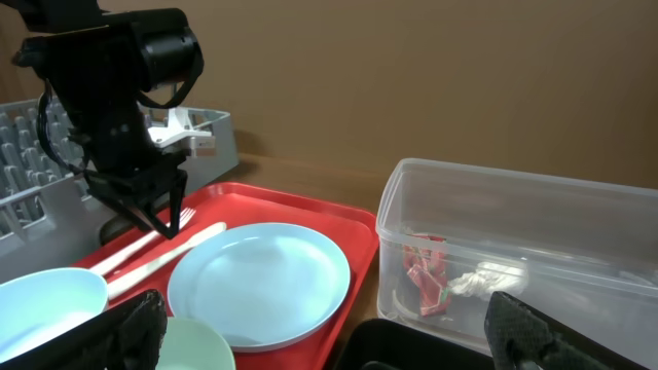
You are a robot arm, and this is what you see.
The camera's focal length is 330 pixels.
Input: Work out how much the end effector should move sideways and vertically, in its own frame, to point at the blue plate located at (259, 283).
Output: left by 73 millimetres, down by 175 millimetres
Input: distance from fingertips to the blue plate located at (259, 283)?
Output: 282 millimetres
